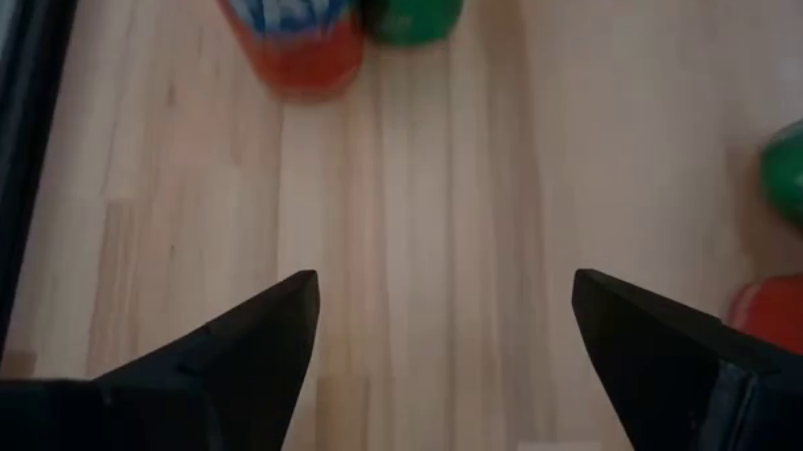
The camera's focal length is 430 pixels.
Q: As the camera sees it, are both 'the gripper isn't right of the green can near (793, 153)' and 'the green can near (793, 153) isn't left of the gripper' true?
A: Yes
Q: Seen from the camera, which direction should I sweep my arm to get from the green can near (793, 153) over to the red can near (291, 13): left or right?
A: Left
